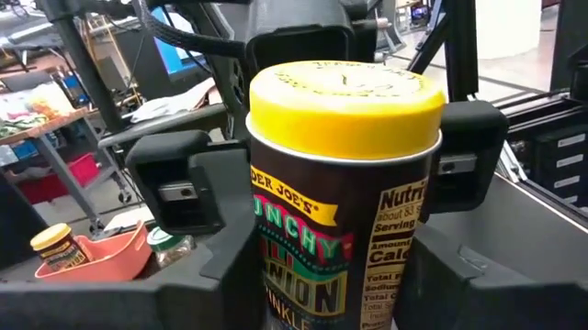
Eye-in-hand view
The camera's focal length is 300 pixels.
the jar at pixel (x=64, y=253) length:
72 millimetres.
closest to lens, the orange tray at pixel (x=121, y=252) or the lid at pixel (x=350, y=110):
The lid.
